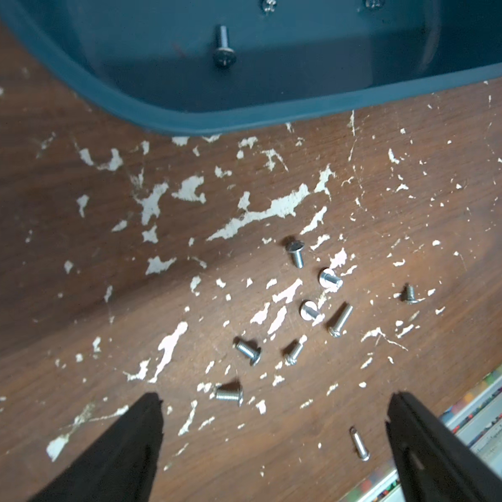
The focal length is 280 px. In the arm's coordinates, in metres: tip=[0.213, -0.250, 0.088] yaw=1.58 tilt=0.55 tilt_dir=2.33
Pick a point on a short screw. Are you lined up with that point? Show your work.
Short screw: pixel (354, 433)
Spot straight below the gripper: (219, 327)
Gap right in the image ≈ 0.101 m
Gap up in the image ≈ -0.094 m
Image right, in the arm's axes = (cos(yaw), sin(yaw)) = (cos(1.58), sin(1.58)) = (-0.009, 1.000)
Image up, in the arm's axes = (-sin(yaw), cos(yaw)) = (-1.000, -0.009)
Move = gap right × image right + gap up × image up = 0.101 × (-0.009, 1.000) + (-0.094) × (-1.000, -0.009) = (0.093, 0.102) m
Goal = tip + move = (0.213, -0.250) + (0.093, 0.102) = (0.306, -0.148) m
Length of the move = √(0.093² + 0.102²) = 0.138 m
Lined up (within 0.02 m)? 0.138 ≥ 0.02, so no
